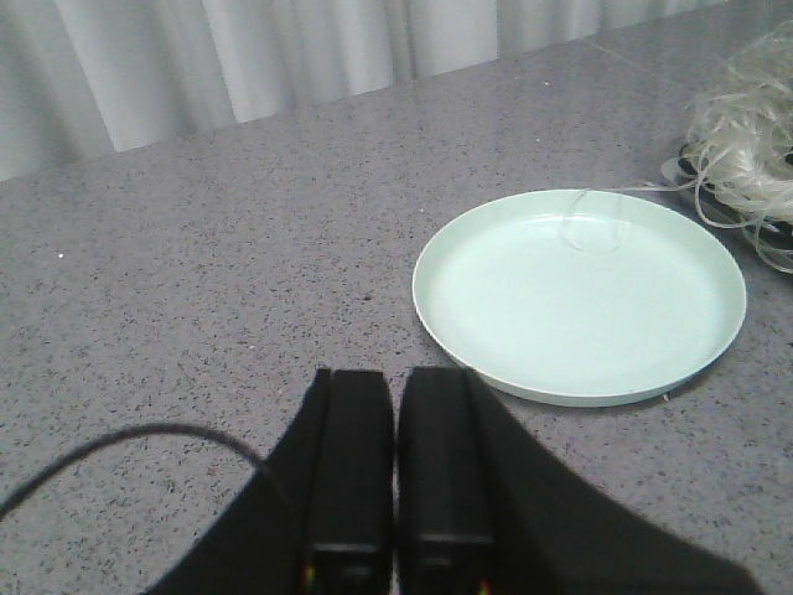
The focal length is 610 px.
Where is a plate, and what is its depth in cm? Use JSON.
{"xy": [590, 298], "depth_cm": 36.4}
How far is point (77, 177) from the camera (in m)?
0.589
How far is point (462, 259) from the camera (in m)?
0.404
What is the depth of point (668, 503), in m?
0.263
